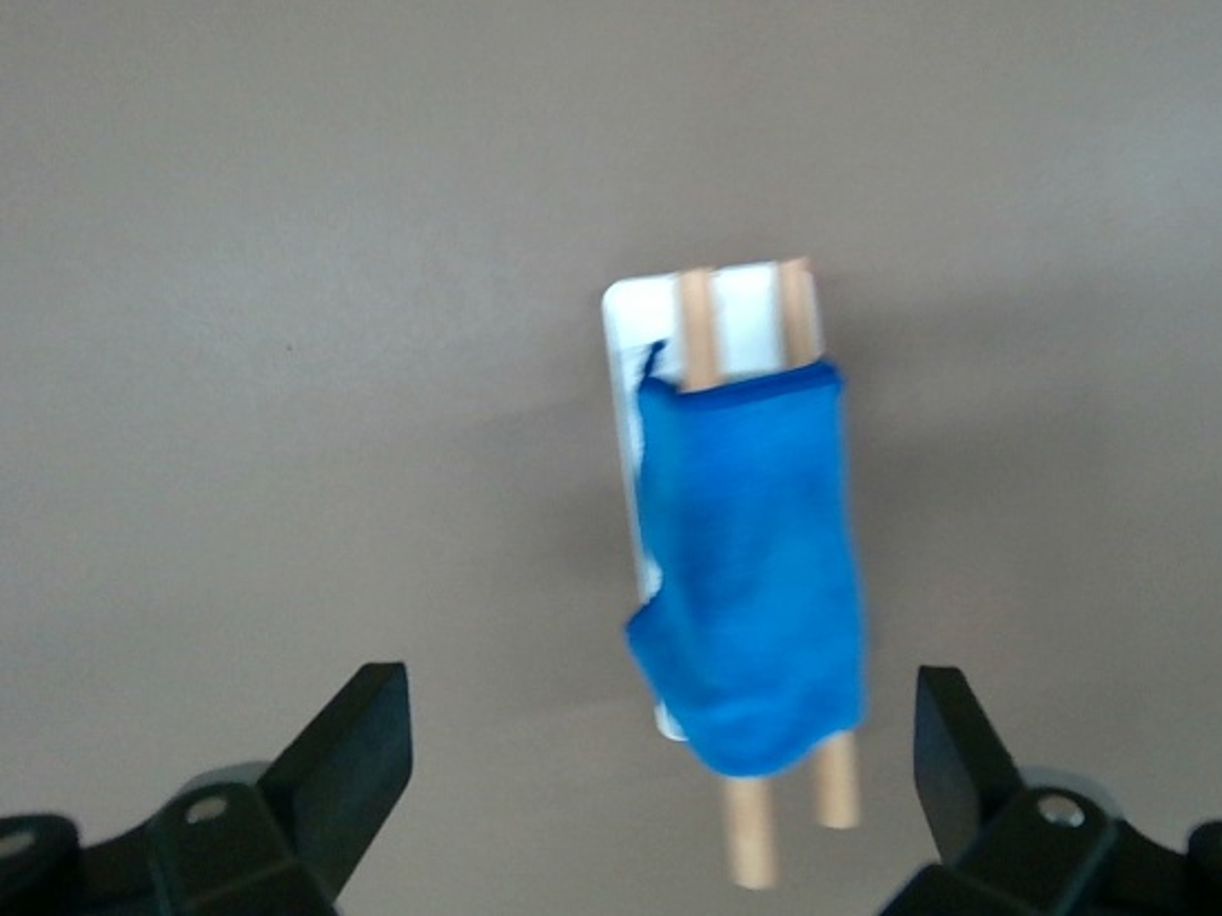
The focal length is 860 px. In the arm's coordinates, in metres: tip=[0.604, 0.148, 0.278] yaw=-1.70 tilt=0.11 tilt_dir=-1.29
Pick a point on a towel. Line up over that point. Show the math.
Towel: pixel (750, 562)
Spot straight below the gripper: (647, 523)
Error right in the image: about 0.037 m
Error up in the image: about -0.007 m
Image right, in the arm's axes = (cos(yaw), sin(yaw)) = (cos(-1.70), sin(-1.70)) = (-0.129, -0.992)
Image up, in the arm's axes = (-sin(yaw), cos(yaw)) = (0.992, -0.129)
Move = error right * image right + error up * image up = 0.037 * (-0.129, -0.992) + (-0.007) * (0.992, -0.129) = (-0.012, -0.036) m
Target = tip + move = (0.604, 0.148) + (-0.012, -0.036) = (0.592, 0.112) m
Distance to move = sqrt((-0.012)^2 + (-0.036)^2) = 0.038 m
Already lined up (within 0.02 m)? 0.038 >= 0.02, so no
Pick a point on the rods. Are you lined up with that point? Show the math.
Rods: pixel (755, 841)
Spot straight below the gripper: (647, 523)
Error right in the image: about 0.039 m
Error up in the image: about -0.123 m
Image right, in the arm's axes = (cos(yaw), sin(yaw)) = (cos(-1.70), sin(-1.70)) = (-0.129, -0.992)
Image up, in the arm's axes = (-sin(yaw), cos(yaw)) = (0.992, -0.129)
Move = error right * image right + error up * image up = 0.039 * (-0.129, -0.992) + (-0.123) * (0.992, -0.129) = (-0.127, -0.023) m
Target = tip + move = (0.604, 0.148) + (-0.127, -0.023) = (0.477, 0.125) m
Distance to move = sqrt((-0.127)^2 + (-0.023)^2) = 0.129 m
Lined up (within 0.02 m)? 0.129 >= 0.02, so no
